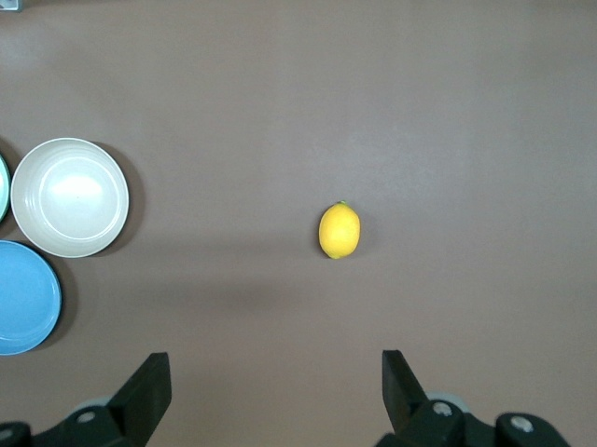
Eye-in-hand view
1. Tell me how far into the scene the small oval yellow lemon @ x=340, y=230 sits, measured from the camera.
55.1 centimetres.
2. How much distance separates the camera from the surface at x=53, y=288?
61.7 centimetres.
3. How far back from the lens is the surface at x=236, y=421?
63.5 centimetres.
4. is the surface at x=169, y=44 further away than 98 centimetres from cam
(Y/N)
N.
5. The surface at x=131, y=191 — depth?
61.4 centimetres.
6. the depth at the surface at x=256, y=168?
60.6 centimetres.
